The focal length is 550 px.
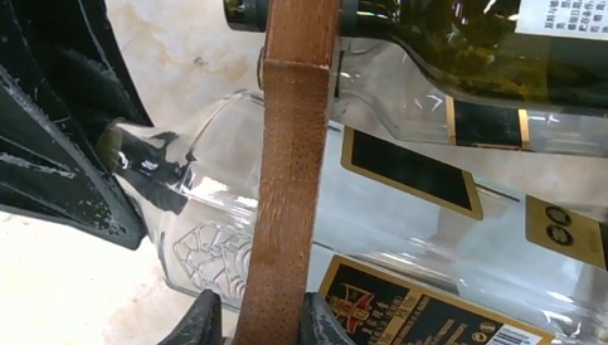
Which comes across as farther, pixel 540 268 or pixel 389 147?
pixel 389 147

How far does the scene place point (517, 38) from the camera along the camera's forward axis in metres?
0.19

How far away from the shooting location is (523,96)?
20.6cm

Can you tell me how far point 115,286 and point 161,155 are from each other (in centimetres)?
22.0

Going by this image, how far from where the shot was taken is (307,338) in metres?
0.12

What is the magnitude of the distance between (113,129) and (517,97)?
152mm

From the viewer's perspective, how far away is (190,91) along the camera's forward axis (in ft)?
1.29

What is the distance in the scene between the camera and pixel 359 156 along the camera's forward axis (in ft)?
0.62

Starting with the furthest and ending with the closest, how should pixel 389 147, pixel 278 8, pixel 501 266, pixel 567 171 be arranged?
pixel 567 171, pixel 389 147, pixel 501 266, pixel 278 8

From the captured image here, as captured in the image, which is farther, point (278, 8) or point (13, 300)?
point (13, 300)

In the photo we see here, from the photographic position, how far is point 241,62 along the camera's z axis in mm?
393

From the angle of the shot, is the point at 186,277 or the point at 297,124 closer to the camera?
the point at 297,124

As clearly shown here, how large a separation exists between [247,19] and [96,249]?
0.23 m

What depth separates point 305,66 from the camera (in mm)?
124

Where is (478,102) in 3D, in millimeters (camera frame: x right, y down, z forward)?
(67, -26, 217)

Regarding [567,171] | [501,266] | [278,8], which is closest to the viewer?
[278,8]

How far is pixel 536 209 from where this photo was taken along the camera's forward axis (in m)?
0.19

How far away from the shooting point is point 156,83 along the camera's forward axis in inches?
15.49

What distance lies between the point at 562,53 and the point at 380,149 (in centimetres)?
6.7

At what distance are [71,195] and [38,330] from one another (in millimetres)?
236

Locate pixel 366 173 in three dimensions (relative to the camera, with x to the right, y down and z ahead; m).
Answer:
(0.021, 0.001, 0.184)

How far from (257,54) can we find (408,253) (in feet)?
0.83

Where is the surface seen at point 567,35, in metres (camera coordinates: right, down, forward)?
(0.086, -0.044, 0.187)
